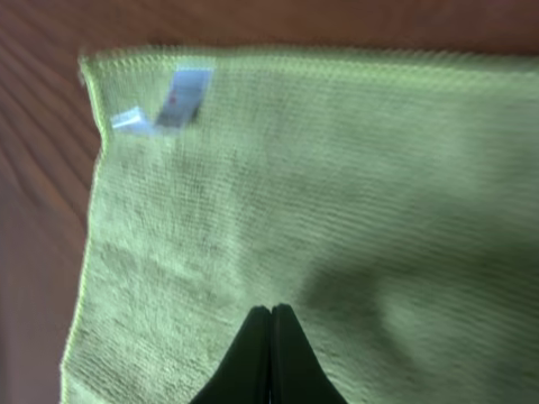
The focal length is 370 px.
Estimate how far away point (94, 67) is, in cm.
16.6
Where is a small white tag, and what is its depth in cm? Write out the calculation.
Pixel: (189, 83)
Endpoints: (171, 127), (195, 69)
Size in the image = sqrt((195 - 171)^2 + (127 - 69)^2) = 63 px
True size: about 2.4 cm
Distance from the camera = focal length * true size / size in the image = 370 * 2.4 / 63 = 14.1 cm
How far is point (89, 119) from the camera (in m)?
0.169
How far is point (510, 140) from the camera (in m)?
0.088
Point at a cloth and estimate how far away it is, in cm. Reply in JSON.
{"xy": [386, 190], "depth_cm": 10.3}
